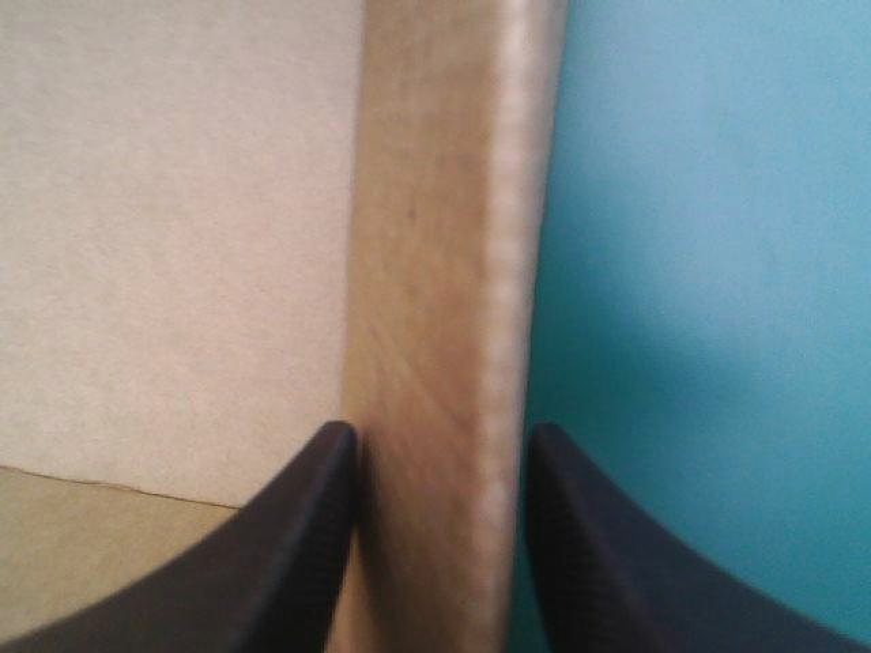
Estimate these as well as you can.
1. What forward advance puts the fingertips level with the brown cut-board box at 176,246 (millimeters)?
79
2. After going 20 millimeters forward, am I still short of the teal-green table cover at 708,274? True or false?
True
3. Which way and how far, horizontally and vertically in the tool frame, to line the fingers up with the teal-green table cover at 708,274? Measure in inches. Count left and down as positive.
[-2.6, -0.8]
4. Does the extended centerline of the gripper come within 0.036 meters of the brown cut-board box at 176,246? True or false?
False
